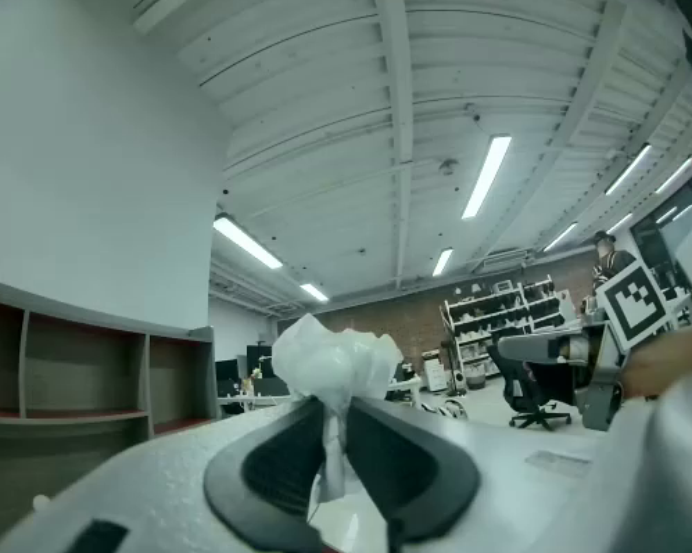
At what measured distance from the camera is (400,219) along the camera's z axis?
266.3 cm

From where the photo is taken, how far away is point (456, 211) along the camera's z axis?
118.47 inches

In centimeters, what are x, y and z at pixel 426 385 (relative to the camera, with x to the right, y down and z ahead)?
(186.6, 243.3, 424.1)

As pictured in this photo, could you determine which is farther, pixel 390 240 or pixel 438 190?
pixel 390 240

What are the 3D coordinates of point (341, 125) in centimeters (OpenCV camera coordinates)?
(-1.4, -125.4, 156.7)

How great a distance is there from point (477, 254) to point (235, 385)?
17.938 feet

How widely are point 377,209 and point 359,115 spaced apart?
1306 millimetres

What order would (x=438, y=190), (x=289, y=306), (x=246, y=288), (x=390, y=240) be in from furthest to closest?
(x=289, y=306) > (x=246, y=288) > (x=390, y=240) > (x=438, y=190)

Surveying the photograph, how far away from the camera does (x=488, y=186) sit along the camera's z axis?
198.9 centimetres

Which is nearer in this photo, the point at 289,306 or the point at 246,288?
the point at 246,288

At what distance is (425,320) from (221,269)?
14.913 ft

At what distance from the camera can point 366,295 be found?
210.15 inches

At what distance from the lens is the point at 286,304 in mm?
4775

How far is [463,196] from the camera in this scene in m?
2.68

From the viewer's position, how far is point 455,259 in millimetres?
4755

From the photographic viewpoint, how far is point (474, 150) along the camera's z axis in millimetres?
1954

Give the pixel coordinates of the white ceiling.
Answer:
[336,60]

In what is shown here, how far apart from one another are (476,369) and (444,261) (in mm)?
2476
